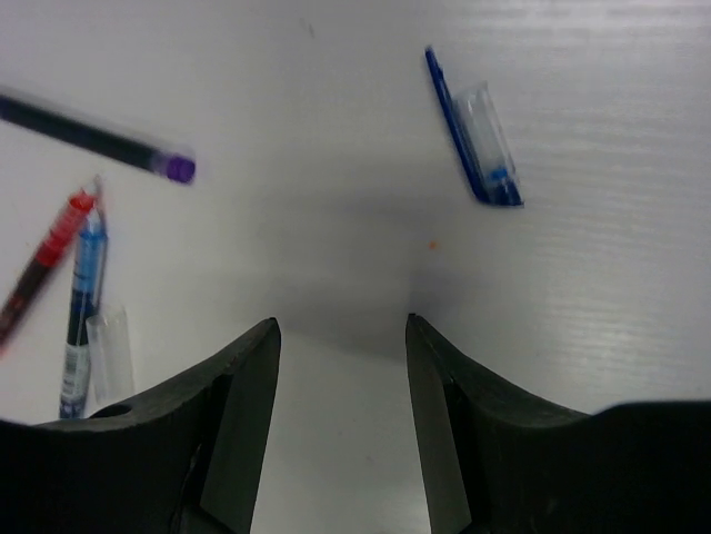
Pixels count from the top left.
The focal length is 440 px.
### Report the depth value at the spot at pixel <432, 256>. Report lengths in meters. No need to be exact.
0.14 m

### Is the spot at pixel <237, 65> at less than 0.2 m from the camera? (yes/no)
yes

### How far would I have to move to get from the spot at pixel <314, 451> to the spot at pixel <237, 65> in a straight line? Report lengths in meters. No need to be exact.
0.15 m

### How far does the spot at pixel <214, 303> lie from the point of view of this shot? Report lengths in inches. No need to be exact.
7 in

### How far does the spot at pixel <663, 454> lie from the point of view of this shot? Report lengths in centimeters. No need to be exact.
3 cm

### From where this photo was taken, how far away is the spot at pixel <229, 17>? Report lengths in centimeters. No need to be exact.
13 cm

